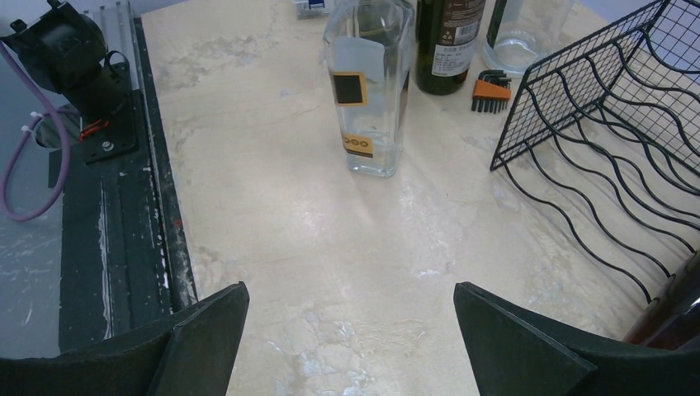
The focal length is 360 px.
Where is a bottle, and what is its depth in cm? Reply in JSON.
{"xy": [448, 20], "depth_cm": 40.9}
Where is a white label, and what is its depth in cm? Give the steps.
Position in the image: (451, 61)
Endpoints: (434, 61), (472, 57)
Size in pixels = sqrt((472 - 434)^2 + (61 - 57)^2) = 38 px
Physical size ≈ 5.1 cm
Depth = focal length * physical size / size in pixels = 360 * 5.1 / 38 = 48.3 cm
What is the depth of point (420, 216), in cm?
41.2
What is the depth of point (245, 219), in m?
0.426
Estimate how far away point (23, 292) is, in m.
0.388
